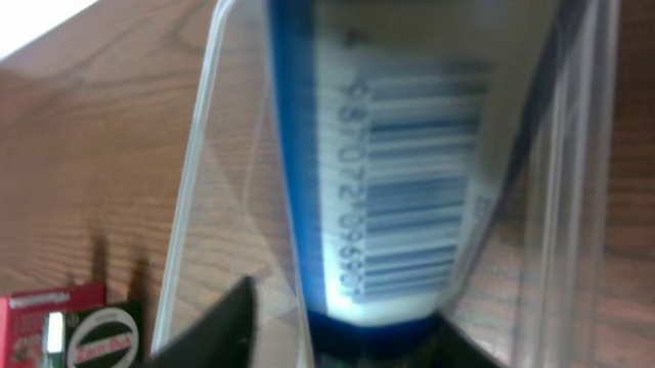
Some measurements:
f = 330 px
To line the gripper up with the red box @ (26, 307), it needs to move 9.5 inches to the left.
